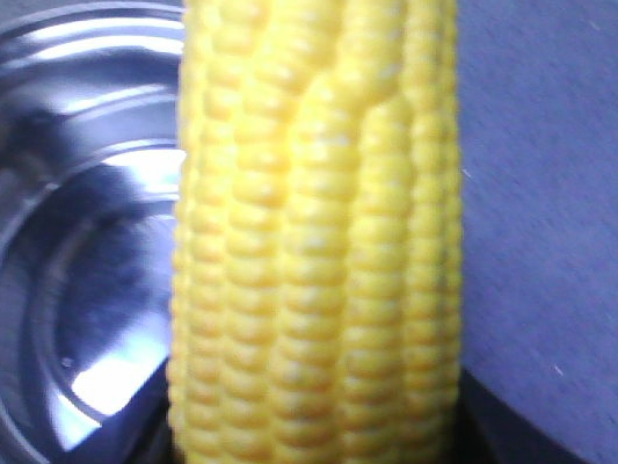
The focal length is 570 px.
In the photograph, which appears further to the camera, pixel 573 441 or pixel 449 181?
pixel 573 441

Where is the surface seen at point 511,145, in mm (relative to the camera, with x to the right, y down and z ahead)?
(144, -62, 413)

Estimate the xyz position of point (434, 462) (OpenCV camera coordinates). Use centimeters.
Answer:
(1.7, 3.2, 7.9)

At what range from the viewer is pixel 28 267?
30.9cm

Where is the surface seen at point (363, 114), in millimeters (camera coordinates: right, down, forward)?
(7, -15, 71)

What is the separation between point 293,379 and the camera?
0.07 metres

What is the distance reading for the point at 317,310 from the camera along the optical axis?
2.74 inches

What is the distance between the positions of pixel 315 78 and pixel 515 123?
386mm

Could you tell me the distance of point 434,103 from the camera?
76 millimetres

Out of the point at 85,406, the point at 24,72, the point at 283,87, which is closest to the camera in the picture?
the point at 283,87

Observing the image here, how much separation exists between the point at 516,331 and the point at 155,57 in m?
0.26

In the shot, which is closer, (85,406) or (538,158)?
(85,406)

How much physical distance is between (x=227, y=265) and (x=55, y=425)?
25.6cm

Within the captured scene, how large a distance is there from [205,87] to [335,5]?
0.02 metres

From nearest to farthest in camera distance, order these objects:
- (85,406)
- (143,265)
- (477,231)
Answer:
(85,406)
(143,265)
(477,231)

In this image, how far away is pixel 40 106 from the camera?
27.4cm

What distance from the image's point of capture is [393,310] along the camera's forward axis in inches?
2.85

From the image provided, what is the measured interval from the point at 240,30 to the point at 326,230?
0.091ft

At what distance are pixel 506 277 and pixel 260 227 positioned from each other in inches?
13.06

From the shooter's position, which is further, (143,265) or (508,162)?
(508,162)

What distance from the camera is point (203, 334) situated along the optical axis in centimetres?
7.4

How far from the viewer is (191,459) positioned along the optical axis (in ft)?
0.26

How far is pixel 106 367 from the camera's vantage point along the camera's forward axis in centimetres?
30.5
